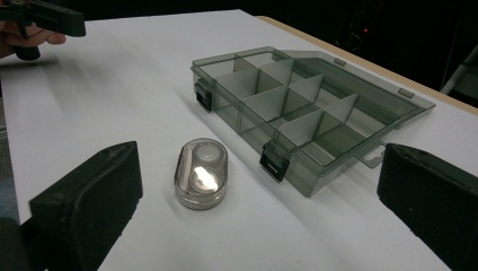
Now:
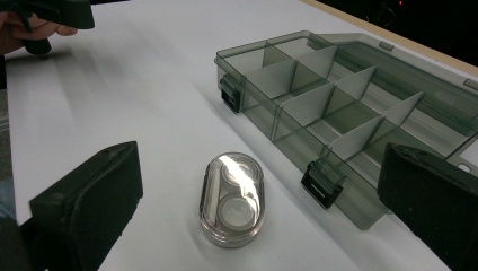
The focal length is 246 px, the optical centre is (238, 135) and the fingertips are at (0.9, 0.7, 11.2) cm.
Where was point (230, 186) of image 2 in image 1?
[200, 163]
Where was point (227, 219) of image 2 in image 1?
[197, 186]
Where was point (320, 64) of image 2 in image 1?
[280, 73]
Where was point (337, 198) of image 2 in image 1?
[286, 171]
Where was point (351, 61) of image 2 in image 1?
[306, 71]
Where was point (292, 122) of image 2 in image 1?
[253, 115]
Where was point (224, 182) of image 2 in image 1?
[196, 160]
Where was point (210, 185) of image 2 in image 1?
[183, 162]
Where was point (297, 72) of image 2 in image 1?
[260, 79]
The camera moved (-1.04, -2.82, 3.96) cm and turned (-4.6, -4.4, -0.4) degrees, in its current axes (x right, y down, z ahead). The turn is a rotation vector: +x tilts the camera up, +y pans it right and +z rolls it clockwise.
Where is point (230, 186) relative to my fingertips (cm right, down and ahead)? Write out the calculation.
Match in image 1: (200, 163)
Lens distortion: small
Without the rotation = (200, 163) rotated by (4.6, 4.4, 0.4) degrees = (219, 143)
Disparity in y = 143 − 186 = -43 px
Pixels from centre = 143 − 135 = 8 px
Depth = (focal length × move down − pixels from centre × move ahead) / disparity = (246 × (-2.82) − 8 × 3.96) / (-43) = (-693.72 − 31.68) / (-43) = -725.4 / (-43) = 16.9 cm
Right of the camera = (x − centre x) × depth / focal length = (230 − 238) × 16.9 / 246 = -0.5 cm
Down from the camera = (y − centre y) × depth / focal length = (186 − 135) × 16.9 / 246 = 3.5 cm
Offset = (right, down, depth) − fingertips = (-0.5, 3.5, 16.9) − (0.9, 0.7, 11.2) = (-1.4, 2.8, 5.7) cm
Between the fingers? no
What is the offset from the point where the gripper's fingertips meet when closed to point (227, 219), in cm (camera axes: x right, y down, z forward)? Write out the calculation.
Match in image 1: (197, 186)
Lens distortion: small
Without the rotation = (197, 186) rotated by (4.6, 4.4, 0.4) degrees = (216, 165)
Disparity in y = 165 − 219 = -54 px
Pixels from centre = 165 − 135 = 30 px
Depth = (focal length × move down − pixels from centre × move ahead) / disparity = (246 × (-2.82) − 30 × 3.96) / (-54) = (-693.72 − 118.8) / (-54) = -812.52 / (-54) = 15.0 cm
Right of the camera = (x − centre x) × depth / focal length = (227 − 238) × 15.0 / 246 = -0.7 cm
Down from the camera = (y − centre y) × depth / focal length = (219 − 135) × 15.0 / 246 = 5.1 cm
Offset = (right, down, depth) − fingertips = (-0.7, 5.1, 15.0) − (0.9, 0.7, 11.2) = (-1.6, 4.4, 3.8) cm
Between the fingers? no
